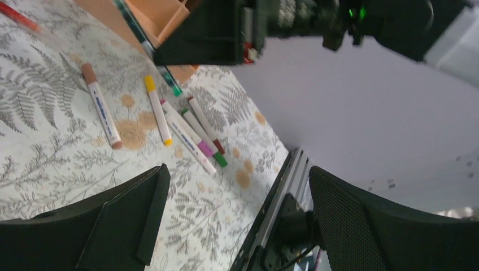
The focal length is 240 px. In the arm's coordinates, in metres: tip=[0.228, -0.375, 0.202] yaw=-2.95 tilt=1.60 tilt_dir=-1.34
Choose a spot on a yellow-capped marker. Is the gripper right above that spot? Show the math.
Yellow-capped marker: pixel (165, 134)
Spot straight below the gripper: (105, 243)
Gap right in the image ~ 0.022 m
Gap up in the image ~ 0.161 m
Image right, in the arm's axes = (cos(yaw), sin(yaw)) = (cos(-2.95), sin(-2.95)) = (-0.982, -0.190)
Image up, in the arm's axes = (-sin(yaw), cos(yaw)) = (0.190, -0.982)
Move = gap right * image right + gap up * image up = 0.022 * (-0.982, -0.190) + 0.161 * (0.190, -0.982) = (0.009, -0.162) m
Target = tip + move = (0.228, -0.375) + (0.009, -0.162) = (0.237, -0.537) m
Distance to move = sqrt(0.009**2 + (-0.162)**2) = 0.162 m
Lined up (within 0.02 m)? 0.162 >= 0.02, so no
